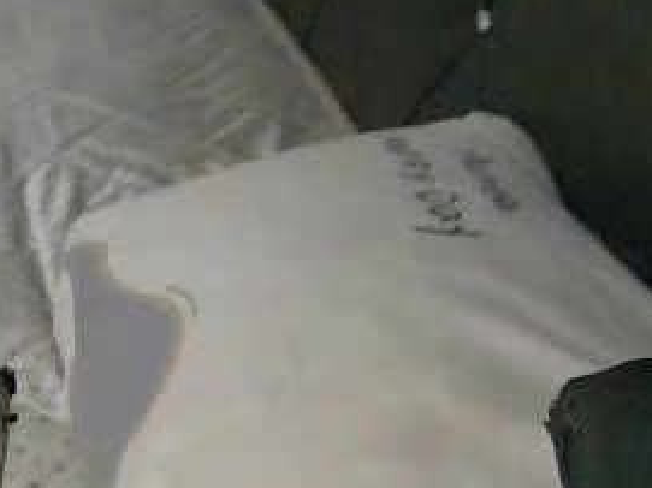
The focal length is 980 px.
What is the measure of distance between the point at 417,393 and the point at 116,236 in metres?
0.247

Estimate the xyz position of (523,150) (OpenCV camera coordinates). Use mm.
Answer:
(120, -56, 636)

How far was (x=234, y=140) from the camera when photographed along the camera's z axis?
0.922 metres

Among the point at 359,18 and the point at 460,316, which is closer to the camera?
the point at 460,316

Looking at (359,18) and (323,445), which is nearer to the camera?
(323,445)

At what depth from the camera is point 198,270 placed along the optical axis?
49.1 centimetres

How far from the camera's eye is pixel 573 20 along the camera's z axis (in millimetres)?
608

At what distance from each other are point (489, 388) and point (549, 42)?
0.309 meters

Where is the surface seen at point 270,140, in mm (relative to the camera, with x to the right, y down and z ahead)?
(-53, -94, 926)

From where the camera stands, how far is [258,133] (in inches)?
36.92

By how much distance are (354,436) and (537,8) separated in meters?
0.367

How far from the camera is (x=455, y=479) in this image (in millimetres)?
355

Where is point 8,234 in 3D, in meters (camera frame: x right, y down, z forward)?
(-0.253, -0.008, 0.766)

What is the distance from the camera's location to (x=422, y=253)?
1.565 ft

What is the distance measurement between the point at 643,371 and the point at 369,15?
32.95 inches

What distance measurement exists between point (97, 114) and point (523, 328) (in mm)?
627

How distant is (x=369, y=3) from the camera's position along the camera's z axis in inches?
35.65

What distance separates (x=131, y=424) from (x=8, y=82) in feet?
2.149

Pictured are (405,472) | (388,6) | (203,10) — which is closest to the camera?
(405,472)

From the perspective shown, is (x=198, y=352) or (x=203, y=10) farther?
(x=203, y=10)

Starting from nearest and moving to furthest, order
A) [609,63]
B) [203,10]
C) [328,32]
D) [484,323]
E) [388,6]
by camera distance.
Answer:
[484,323] < [609,63] < [388,6] < [328,32] < [203,10]

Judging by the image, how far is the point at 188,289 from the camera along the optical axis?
0.481 metres

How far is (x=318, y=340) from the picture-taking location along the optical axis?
0.421 meters
